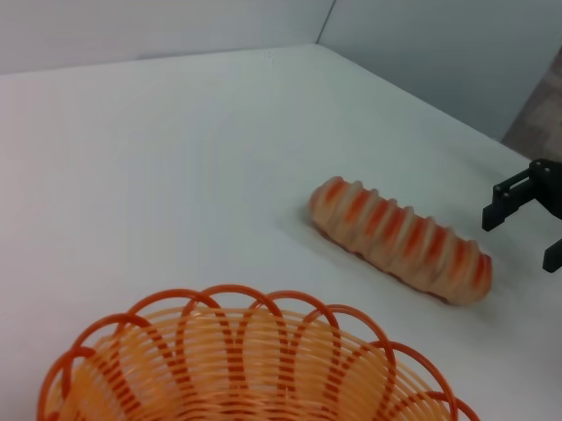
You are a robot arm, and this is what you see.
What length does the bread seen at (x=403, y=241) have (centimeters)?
14.2 cm
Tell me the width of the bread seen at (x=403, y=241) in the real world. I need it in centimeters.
5.1 cm
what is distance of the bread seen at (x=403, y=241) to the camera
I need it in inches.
16.4 in
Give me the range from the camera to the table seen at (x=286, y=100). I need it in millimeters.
643 mm
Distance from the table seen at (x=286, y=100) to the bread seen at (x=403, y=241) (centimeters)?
27.8 cm
